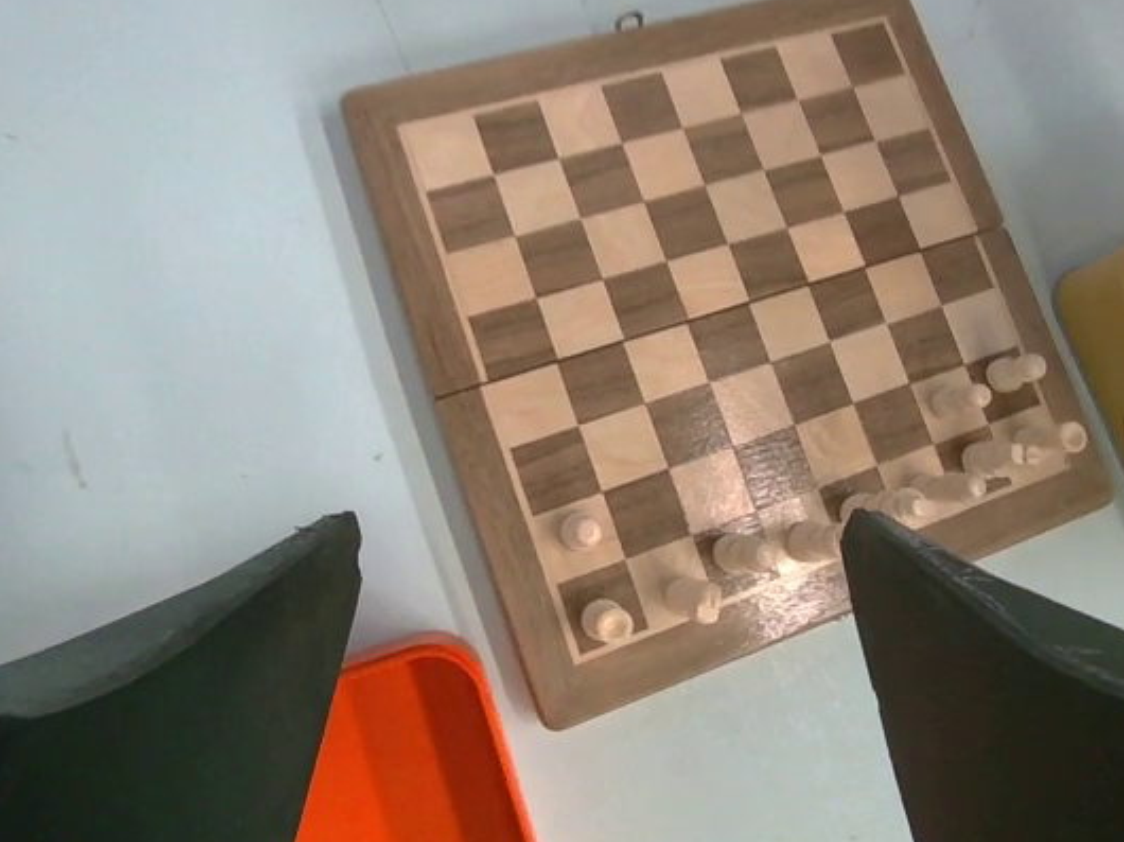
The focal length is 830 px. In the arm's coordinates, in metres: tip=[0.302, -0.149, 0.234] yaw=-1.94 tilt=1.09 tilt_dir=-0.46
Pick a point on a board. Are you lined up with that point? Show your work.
Board: at (700, 249)
Going straight down, the gripper lands at: (528, 550)
Gap right in the picture ≈ 0.075 m
Gap up in the picture ≈ 0.135 m
Picture right, in the arm's axes = (cos(yaw), sin(yaw)) = (cos(-1.94), sin(-1.94)) = (-0.361, -0.933)
Picture up, in the arm's axes = (-sin(yaw), cos(yaw)) = (0.933, -0.361)
Move = gap right × picture right + gap up × picture up = 0.075 × (-0.361, -0.933) + 0.135 × (0.933, -0.361) = (0.099, -0.119) m
Goal = tip + move = (0.302, -0.149) + (0.099, -0.119) = (0.401, -0.268) m
Distance to move = √(0.099² + (-0.119)²) = 0.155 m
Lined up (within 0.02 m)? 0.155 ≥ 0.02, so no
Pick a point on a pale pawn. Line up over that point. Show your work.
Pale pawn: at (1008, 374)
Going straight down, the gripper lands at: (528, 550)
Gap right in the picture ≈ 0.216 m
Gap up in the picture ≈ 0.079 m
Picture right, in the arm's axes = (cos(yaw), sin(yaw)) = (cos(-1.94), sin(-1.94)) = (-0.361, -0.933)
Picture up, in the arm's axes = (-sin(yaw), cos(yaw)) = (0.933, -0.361)
Move = gap right × picture right + gap up × picture up = 0.216 × (-0.361, -0.933) + 0.079 × (0.933, -0.361) = (-0.004, -0.230) m
Goal = tip + move = (0.302, -0.149) + (-0.004, -0.230) = (0.298, -0.379) m
Distance to move = √((-0.004)² + (-0.230)²) = 0.230 m
Lined up before the move (within 0.02 m)? 0.230 ≥ 0.02, so no
